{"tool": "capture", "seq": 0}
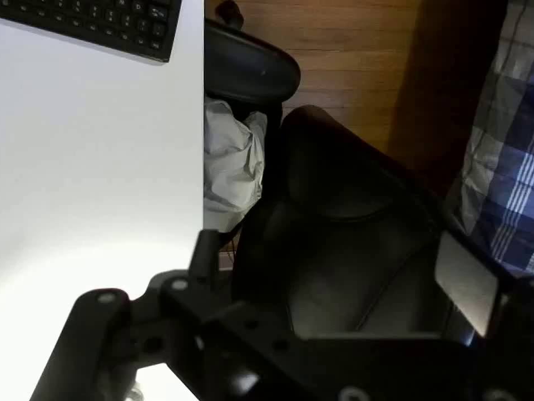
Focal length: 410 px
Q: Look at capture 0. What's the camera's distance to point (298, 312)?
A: 29.7 in, roughly.
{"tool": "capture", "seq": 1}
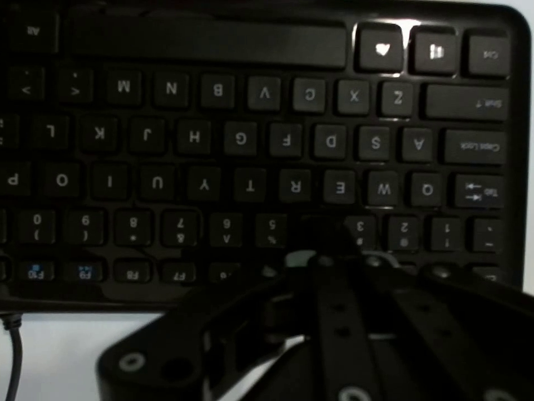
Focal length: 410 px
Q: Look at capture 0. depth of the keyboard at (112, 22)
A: I'd say 19.3 in.
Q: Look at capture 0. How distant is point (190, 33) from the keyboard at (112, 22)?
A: ~3.9 in
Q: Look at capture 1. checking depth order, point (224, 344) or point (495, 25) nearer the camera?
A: Going with point (224, 344).
